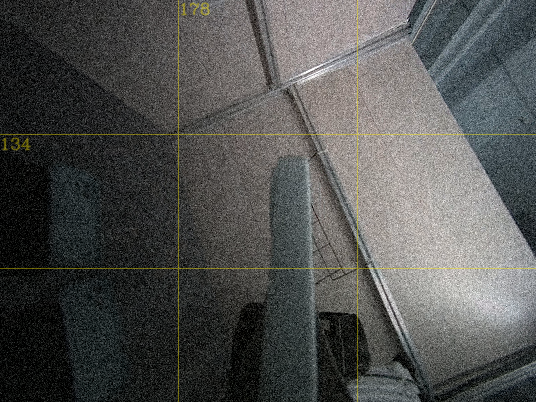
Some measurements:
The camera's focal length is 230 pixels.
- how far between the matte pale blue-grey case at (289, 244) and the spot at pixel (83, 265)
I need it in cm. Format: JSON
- {"result_cm": 40.7}
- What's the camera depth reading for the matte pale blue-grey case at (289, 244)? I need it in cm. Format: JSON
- {"result_cm": 7.1}
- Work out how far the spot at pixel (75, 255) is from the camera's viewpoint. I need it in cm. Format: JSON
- {"result_cm": 35.5}
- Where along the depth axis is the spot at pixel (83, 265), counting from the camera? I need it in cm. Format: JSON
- {"result_cm": 36.2}
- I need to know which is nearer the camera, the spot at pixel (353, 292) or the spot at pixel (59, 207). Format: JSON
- {"result": "spot at pixel (59, 207)"}
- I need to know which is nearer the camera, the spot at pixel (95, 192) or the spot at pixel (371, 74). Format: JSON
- {"result": "spot at pixel (95, 192)"}
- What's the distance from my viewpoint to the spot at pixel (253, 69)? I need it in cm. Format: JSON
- {"result_cm": 70.8}
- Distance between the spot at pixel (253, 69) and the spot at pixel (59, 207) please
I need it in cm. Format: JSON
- {"result_cm": 59.1}
